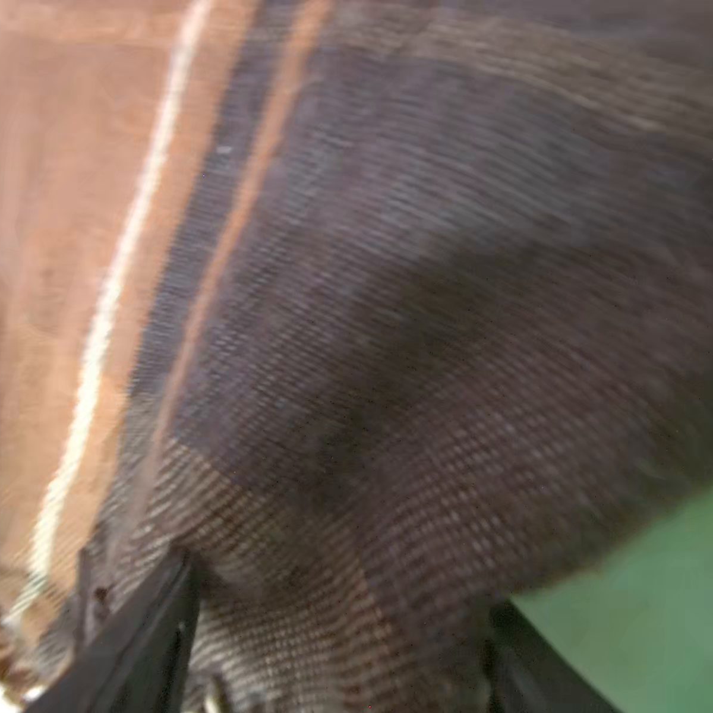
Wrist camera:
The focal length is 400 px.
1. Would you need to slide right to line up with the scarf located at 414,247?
Yes.
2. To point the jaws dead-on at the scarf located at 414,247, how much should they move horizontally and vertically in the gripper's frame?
It's 1.9 cm to the right and 7.1 cm up in the gripper's frame.
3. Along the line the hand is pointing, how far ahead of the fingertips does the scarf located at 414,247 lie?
1.0 cm from the fingertips.
